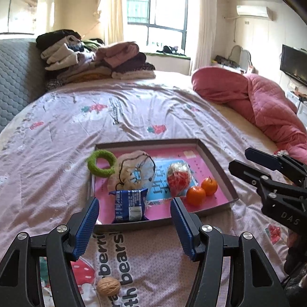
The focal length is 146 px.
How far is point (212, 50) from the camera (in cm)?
211.5
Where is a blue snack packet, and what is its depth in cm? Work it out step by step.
Position in the image: (130, 205)
Opposite edges: (128, 190), (131, 222)
Span in pixels = √((131 − 128)² + (222 − 190)²) = 32 px
Actual span ≈ 5.5 cm
Depth = focal length × actual span ÷ span in pixels = 146 × 5.5 ÷ 32 = 25.1 cm
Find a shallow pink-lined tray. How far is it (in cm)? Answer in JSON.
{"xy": [214, 163], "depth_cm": 34.3}
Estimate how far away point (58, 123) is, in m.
0.496
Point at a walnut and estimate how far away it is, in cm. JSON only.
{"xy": [108, 286], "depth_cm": 14.8}
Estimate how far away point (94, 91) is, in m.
0.763
